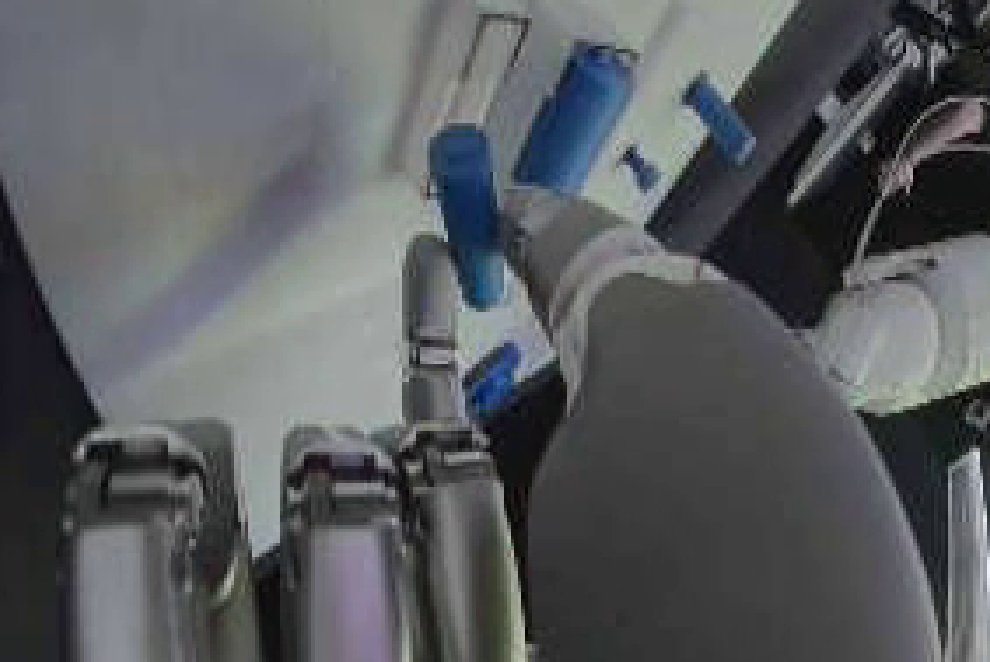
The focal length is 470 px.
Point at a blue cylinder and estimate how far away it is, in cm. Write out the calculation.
Position in the image: (592, 92)
Endpoints: (543, 104), (606, 135)
Size in the image = sqrt((606 - 543)^2 + (135 - 104)^2) = 70 px
Actual size ≈ 2.2 cm
Depth = focal length * actual size / size in the image = 470 * 2.2 / 70 = 14.8 cm
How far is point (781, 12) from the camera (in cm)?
24.5
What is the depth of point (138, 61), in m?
0.068
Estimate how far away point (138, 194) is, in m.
0.086
